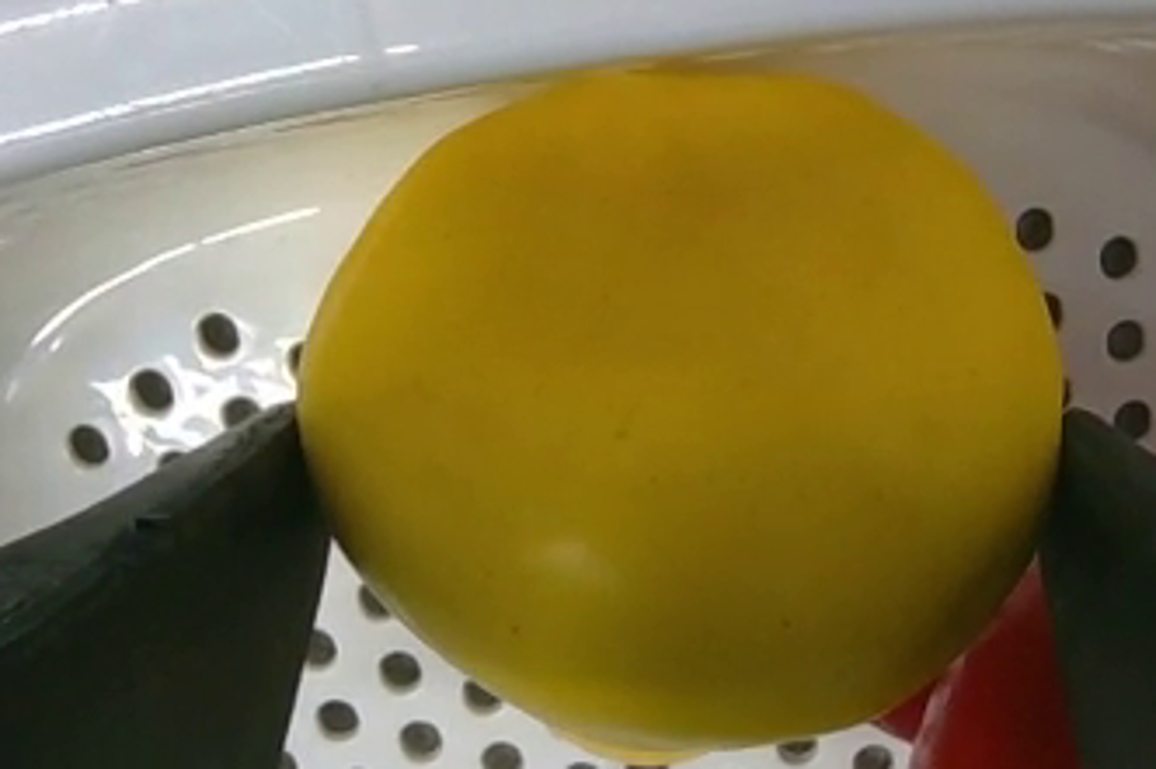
Prompt: What depth does the camera see the yellow fruit at?
A) 0.216m B) 0.120m
Response: B

Prompt: Planning a pinch grasp on the yellow fruit: how wide is it?
A) 0.070m B) 0.038m
Response: A

